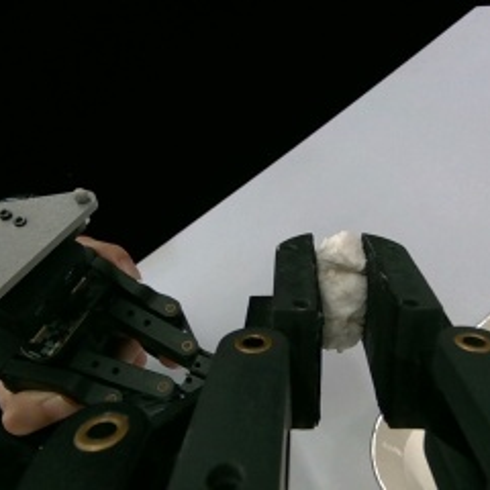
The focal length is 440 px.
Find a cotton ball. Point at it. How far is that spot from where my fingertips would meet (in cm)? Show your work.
Where the fingertips would meet: pixel (334, 278), depth ≈ 11.2 cm
Cotton ball: pixel (339, 254), depth ≈ 9.8 cm
Forward = object depth - fingertip depth = 9.8 - 11.2 = -1.4 cm
Right of the fingertips ≈ 0.0 cm
Down from the fingertips ≈ -0.6 cm
Total distance = sqrt(forward^2 + right^2 + down^2) = sqrt((-1.4)^2 + 0.0^2 + (-0.6)^2) = 1.5 cm
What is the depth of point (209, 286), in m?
0.385
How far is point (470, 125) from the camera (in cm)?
35.3
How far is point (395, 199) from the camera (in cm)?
33.6
